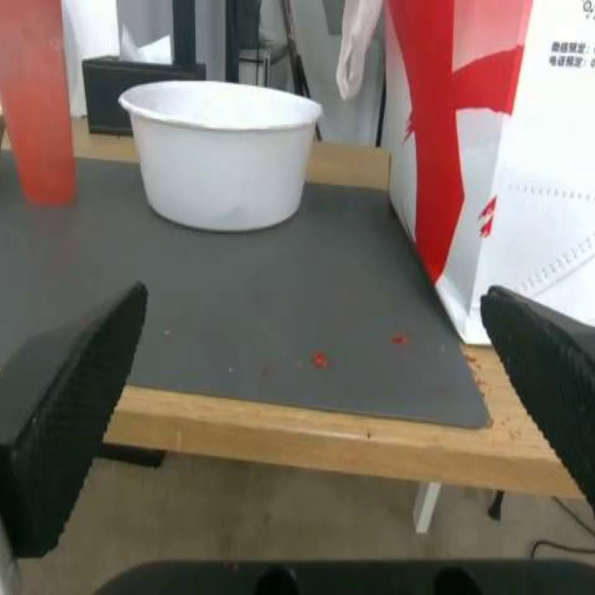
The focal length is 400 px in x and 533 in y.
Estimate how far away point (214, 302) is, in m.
0.329
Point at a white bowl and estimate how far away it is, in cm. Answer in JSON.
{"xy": [225, 147], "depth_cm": 38.7}
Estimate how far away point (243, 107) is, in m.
0.579
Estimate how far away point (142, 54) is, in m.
0.757
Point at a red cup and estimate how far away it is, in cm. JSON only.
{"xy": [21, 30], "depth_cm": 38.6}
